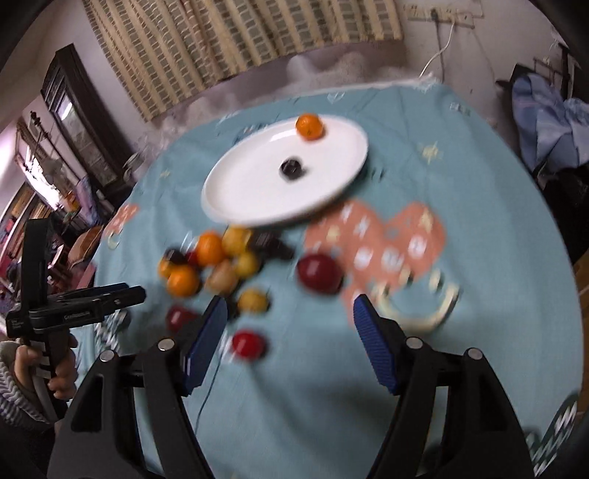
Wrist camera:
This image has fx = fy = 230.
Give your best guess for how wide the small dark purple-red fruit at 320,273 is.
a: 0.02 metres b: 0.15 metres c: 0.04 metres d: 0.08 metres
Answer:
c
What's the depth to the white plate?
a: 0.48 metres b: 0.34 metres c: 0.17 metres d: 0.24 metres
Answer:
b
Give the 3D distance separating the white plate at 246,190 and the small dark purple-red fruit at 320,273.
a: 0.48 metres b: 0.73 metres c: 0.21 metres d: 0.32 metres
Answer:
c
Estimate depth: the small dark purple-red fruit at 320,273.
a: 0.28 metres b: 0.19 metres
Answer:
b
